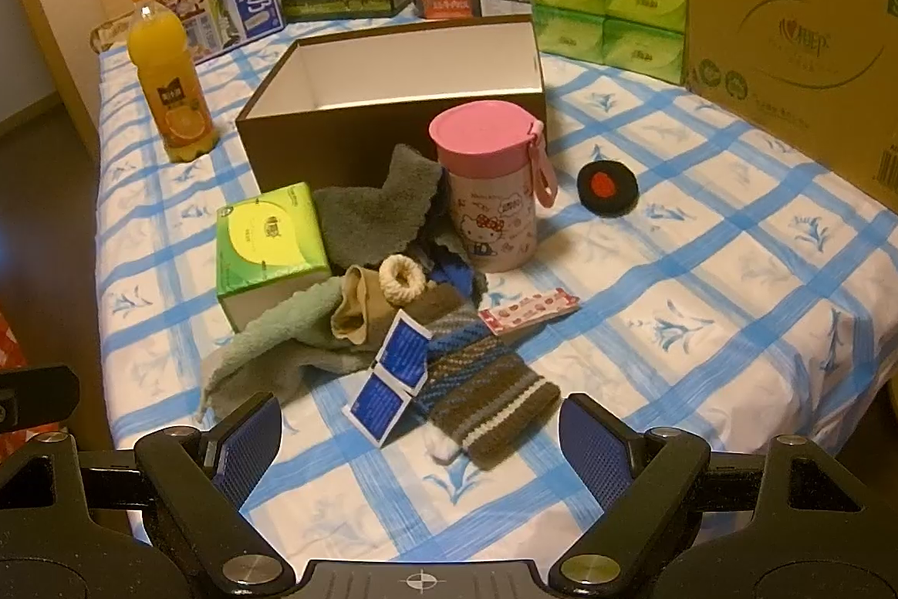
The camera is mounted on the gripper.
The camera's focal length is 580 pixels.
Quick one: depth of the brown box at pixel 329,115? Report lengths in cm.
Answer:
about 59.1 centimeters
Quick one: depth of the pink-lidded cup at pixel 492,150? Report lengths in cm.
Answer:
about 46.0 centimeters
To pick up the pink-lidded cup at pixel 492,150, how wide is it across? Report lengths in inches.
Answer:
about 3.7 inches
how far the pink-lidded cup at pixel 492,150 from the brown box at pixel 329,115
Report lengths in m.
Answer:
about 0.213 meters
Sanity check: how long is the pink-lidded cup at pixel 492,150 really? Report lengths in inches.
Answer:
about 6.2 inches
